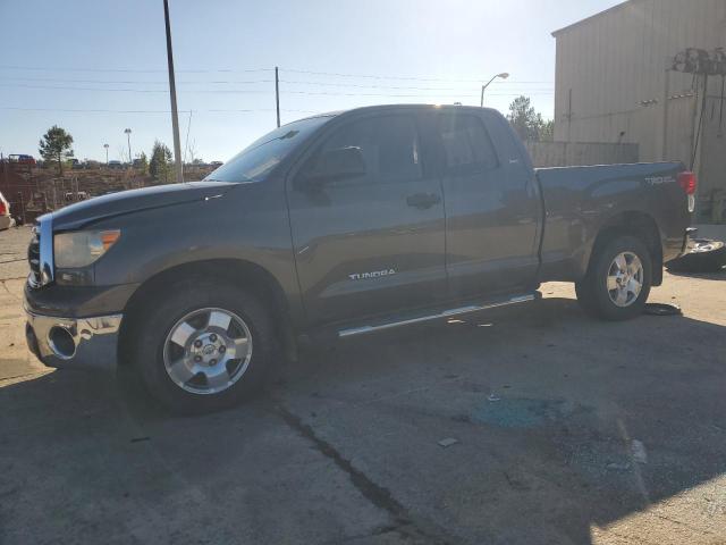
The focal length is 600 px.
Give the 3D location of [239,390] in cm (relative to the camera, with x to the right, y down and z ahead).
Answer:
(-80, 76, 390)

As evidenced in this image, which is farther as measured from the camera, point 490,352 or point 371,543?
point 490,352

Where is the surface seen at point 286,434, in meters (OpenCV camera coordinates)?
(-0.45, 0.94, 3.51)

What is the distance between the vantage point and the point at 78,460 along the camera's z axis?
10.7 ft

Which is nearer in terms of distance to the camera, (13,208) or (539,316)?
(539,316)

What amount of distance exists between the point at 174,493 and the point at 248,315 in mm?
1292

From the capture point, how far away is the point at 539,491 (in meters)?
2.79

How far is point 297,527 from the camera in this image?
8.43ft

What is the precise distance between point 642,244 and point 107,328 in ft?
16.1

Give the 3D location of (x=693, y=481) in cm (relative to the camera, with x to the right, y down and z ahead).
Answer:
(156, 99, 285)

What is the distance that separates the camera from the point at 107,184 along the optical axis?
43.5 metres

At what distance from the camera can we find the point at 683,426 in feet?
11.3

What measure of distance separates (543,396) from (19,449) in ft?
10.4

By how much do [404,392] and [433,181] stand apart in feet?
5.26

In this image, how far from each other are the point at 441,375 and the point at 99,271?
243 cm

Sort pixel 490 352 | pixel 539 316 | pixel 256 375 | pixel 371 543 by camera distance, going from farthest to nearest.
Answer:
pixel 539 316 → pixel 490 352 → pixel 256 375 → pixel 371 543

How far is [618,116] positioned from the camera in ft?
83.7

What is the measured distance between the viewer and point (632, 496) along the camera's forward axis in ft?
8.96

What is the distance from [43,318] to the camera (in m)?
3.60

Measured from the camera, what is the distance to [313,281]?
4082mm

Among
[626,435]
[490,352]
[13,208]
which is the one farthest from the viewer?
[13,208]

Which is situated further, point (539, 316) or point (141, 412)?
point (539, 316)

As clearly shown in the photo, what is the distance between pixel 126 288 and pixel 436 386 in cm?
213
